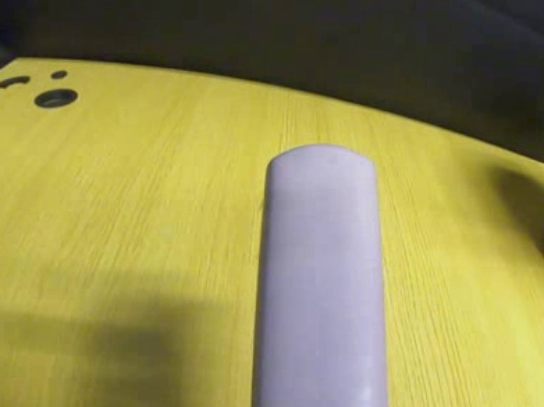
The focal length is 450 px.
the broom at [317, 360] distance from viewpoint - 10.6 cm
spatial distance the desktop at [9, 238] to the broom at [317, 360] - 32.6 cm
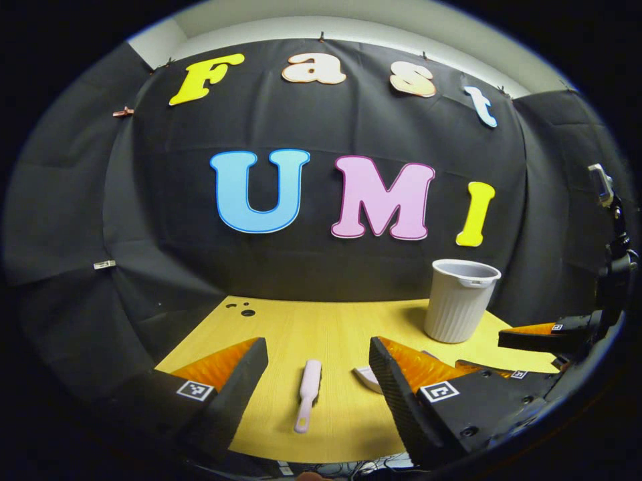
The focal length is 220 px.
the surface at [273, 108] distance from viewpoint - 54.1 cm
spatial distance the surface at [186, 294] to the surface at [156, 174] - 54.2 cm
